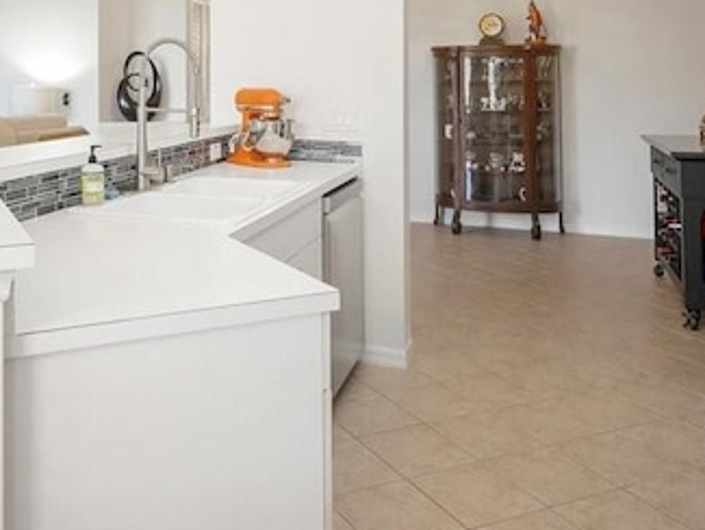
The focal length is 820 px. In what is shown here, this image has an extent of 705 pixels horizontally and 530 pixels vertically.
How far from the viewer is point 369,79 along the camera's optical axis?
11.9 ft

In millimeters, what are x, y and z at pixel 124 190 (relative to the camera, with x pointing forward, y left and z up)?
(2666, 768, 250)

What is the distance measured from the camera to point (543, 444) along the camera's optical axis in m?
3.07

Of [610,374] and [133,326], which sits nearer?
[133,326]

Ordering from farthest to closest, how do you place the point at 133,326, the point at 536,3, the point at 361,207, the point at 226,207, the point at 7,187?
the point at 536,3, the point at 361,207, the point at 226,207, the point at 7,187, the point at 133,326

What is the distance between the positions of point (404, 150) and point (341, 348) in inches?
38.1

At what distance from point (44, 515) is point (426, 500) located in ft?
5.10

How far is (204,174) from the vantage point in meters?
3.19

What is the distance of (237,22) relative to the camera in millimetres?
3730

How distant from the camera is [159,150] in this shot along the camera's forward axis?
2.93 m

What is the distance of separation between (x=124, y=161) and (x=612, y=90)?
17.2ft

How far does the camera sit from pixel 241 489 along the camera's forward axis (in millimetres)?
1397

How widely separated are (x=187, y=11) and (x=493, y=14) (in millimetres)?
2678

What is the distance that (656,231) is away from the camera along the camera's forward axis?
227 inches

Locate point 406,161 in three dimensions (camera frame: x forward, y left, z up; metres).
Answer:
(3.75, -0.23, 0.47)

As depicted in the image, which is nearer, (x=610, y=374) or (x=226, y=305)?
(x=226, y=305)

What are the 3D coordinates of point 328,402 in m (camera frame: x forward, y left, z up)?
(1.48, 0.05, -0.24)

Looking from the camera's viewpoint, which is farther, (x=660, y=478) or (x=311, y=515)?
(x=660, y=478)

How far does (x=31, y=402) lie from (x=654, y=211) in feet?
19.0

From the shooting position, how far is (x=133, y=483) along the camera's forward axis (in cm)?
131

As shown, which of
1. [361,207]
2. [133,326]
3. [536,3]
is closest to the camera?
[133,326]

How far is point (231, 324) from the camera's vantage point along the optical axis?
1.36 meters

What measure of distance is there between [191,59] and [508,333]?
2261 mm
